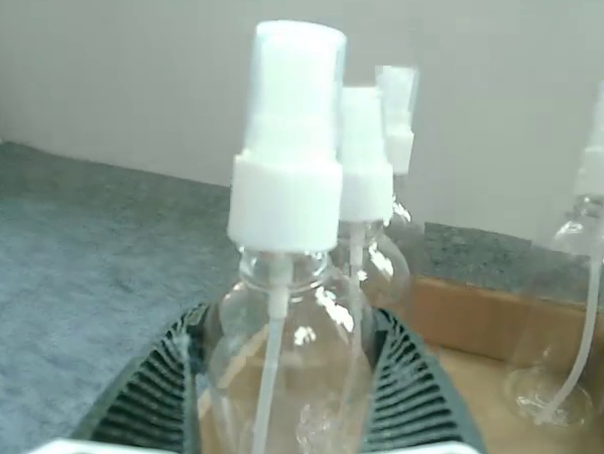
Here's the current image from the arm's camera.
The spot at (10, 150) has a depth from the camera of 0.60 metres.
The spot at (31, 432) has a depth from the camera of 0.20 metres.
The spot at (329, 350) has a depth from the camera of 0.10 metres.
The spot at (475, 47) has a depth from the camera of 0.33 metres.
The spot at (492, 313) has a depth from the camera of 0.23 metres.
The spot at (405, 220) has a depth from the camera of 0.19 metres.
